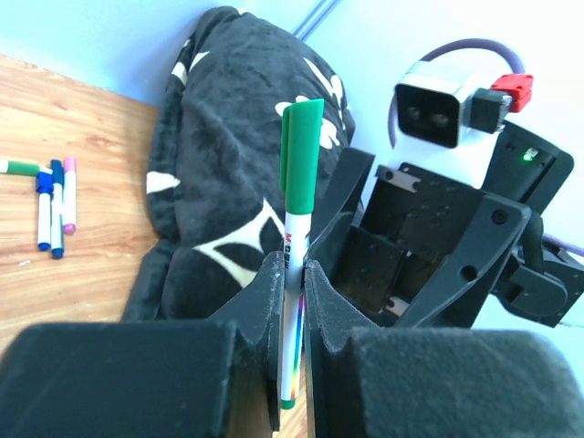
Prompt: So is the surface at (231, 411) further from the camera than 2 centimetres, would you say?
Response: Yep

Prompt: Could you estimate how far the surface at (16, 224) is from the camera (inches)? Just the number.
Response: 13.4

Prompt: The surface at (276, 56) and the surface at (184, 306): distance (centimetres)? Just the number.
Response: 43.7

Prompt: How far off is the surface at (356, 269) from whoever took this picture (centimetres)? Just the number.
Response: 23.8

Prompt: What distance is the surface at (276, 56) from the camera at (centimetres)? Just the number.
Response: 59.4

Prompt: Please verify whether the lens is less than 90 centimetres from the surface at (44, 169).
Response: Yep

